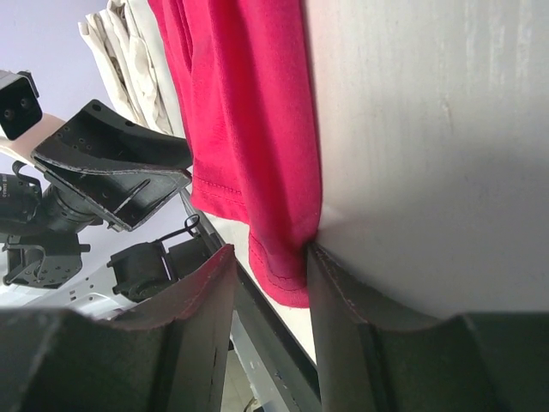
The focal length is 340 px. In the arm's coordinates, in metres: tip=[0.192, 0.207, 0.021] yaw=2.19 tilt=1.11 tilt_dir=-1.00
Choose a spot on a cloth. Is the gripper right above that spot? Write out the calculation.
Cloth: at (237, 57)
Where the gripper would land: (272, 249)
Error right in the picture ≈ -0.033 m
Error up in the picture ≈ 0.071 m
Picture right, in the arm's axes = (cos(yaw), sin(yaw)) = (cos(2.19), sin(2.19)) = (-0.580, 0.814)
Picture up, in the arm's axes = (-sin(yaw), cos(yaw)) = (-0.814, -0.580)
Move = error right × picture right + error up × picture up = -0.033 × (-0.580, 0.814) + 0.071 × (-0.814, -0.580) = (-0.039, -0.068) m
Target = tip + move = (0.192, 0.207) + (-0.039, -0.068) = (0.153, 0.139) m
Distance to move = √((-0.039)² + (-0.068)²) = 0.078 m
Lined up (within 0.02 m)? 0.078 ≥ 0.02, so no
